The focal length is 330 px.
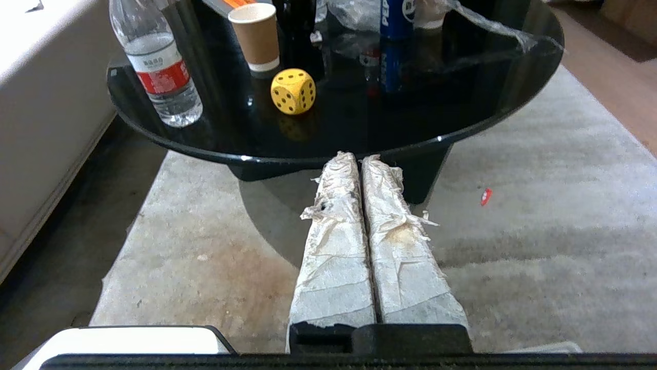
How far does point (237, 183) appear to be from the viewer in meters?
1.021

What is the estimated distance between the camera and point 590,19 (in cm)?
154.3

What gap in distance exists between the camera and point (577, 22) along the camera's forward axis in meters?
1.536

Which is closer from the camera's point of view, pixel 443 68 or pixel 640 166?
pixel 443 68

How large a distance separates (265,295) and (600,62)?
5.099ft

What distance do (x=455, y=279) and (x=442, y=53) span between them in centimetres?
48.2

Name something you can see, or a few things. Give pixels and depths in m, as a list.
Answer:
- rug (513, 216): 0.837 m

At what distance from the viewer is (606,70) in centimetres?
128.4

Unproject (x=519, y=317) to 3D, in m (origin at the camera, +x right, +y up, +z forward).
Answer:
(0.390, -0.265, 0.675)

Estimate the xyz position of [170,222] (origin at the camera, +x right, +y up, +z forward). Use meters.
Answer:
(-0.460, -0.099, 0.951)

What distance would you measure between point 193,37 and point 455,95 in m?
0.585

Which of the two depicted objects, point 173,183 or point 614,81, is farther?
point 614,81

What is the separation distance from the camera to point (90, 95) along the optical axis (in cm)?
97.1

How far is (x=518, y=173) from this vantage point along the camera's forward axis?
0.929 metres

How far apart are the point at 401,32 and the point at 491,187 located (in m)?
0.506

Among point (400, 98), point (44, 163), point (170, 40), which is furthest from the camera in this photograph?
point (44, 163)

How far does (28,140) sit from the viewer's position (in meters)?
0.773

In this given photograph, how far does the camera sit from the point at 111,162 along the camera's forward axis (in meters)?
1.147
